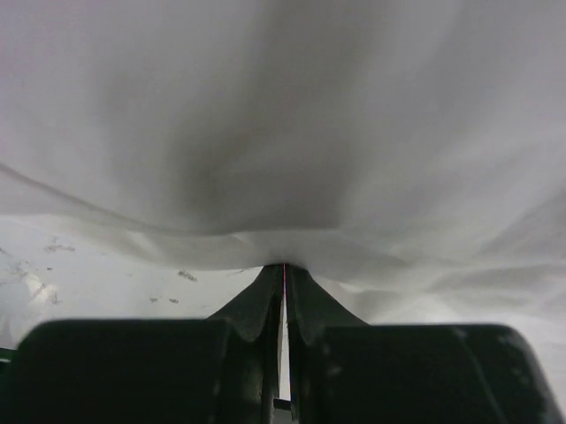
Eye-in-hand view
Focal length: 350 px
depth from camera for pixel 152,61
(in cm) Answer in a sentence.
Pixel 152,61 appears at a camera distance of 9.0 centimeters.
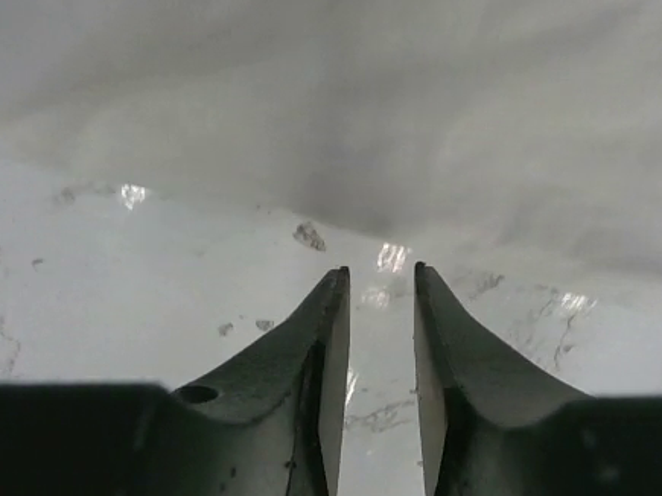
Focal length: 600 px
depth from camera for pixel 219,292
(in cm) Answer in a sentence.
Pixel 219,292 appears at a camera distance of 18.0 centimeters.
